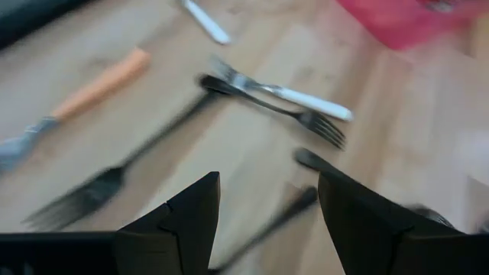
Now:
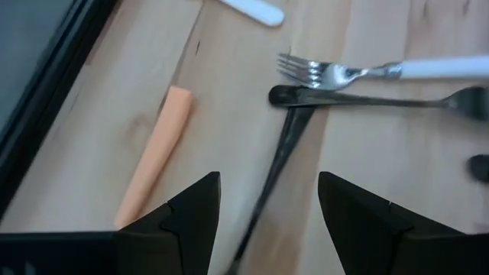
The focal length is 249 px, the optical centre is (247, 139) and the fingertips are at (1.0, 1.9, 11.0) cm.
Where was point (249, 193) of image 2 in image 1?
[149, 133]
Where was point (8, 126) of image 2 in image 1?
out of view
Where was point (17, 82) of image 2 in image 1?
out of view
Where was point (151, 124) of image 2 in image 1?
[108, 66]
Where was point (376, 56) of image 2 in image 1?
[273, 81]
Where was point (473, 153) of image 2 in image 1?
[299, 146]
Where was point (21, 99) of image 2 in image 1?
out of view
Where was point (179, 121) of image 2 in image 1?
[129, 71]
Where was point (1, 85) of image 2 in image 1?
out of view
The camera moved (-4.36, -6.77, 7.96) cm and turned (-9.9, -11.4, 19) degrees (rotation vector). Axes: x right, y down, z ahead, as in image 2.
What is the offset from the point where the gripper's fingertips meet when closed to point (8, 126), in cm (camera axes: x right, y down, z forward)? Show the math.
Match in image 1: out of view, so can't triangulate
Estimated depth ≈ 19.7 cm
Right of the camera ≈ -19.1 cm
Down from the camera ≈ -1.1 cm
Offset = (right, down, depth) - fingertips = (-19.1, -1.1, 19.7) - (1.0, 1.9, 11.0) = (-20.1, -3.0, 8.7) cm
Would closing now pinch that exact spot? no
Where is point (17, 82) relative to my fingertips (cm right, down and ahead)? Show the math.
Match in image 1: out of view, so can't triangulate
Estimated depth ≈ 21.3 cm
Right of the camera ≈ -19.9 cm
Down from the camera ≈ -5.0 cm
Offset = (right, down, depth) - fingertips = (-19.9, -5.0, 21.3) - (1.0, 1.9, 11.0) = (-20.9, -6.9, 10.3) cm
Would closing now pinch that exact spot? no
